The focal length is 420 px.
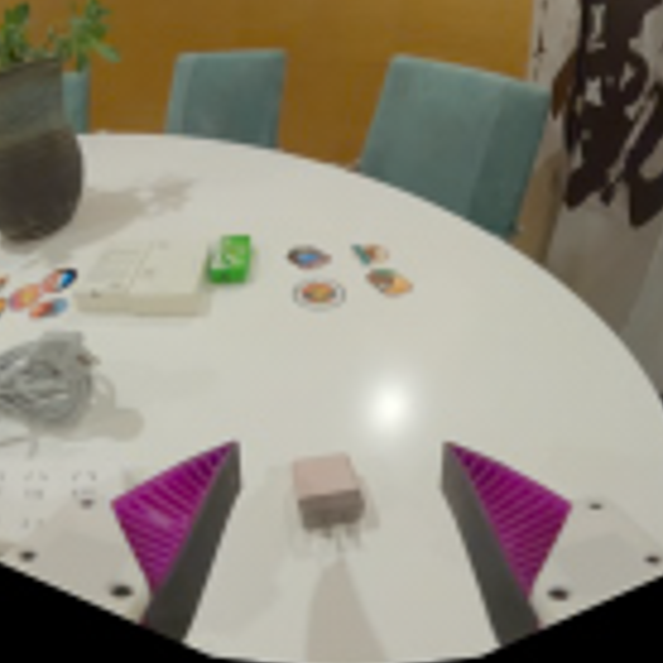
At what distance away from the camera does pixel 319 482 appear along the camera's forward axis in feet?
0.79

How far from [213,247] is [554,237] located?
98.7 centimetres

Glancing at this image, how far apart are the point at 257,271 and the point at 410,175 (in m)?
0.71

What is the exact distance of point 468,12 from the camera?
1.61 meters

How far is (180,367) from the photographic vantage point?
14.44 inches

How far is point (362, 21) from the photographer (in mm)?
1877

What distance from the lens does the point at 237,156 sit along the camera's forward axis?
853mm

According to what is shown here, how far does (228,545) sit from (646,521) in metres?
0.32

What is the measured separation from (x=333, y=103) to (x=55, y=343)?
96.48 inches

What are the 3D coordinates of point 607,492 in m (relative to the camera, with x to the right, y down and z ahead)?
(0.220, 0.137, 0.267)

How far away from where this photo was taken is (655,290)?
107.4 centimetres

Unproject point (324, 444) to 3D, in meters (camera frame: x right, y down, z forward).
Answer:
(-0.006, 0.086, 0.314)

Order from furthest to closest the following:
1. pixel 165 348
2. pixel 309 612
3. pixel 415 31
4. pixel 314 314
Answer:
1. pixel 415 31
2. pixel 314 314
3. pixel 165 348
4. pixel 309 612

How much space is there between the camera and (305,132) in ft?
8.09

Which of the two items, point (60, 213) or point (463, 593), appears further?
point (60, 213)

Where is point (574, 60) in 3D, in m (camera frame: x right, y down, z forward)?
(0.621, -0.679, 0.768)

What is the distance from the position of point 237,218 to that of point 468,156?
24.58 inches

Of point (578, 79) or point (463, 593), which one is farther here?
point (578, 79)

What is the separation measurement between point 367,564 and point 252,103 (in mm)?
1369

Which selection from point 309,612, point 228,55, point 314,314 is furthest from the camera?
point 228,55

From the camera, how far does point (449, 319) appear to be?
0.44 m

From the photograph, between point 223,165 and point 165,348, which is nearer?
point 165,348

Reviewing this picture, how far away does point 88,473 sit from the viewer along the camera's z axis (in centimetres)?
24.4
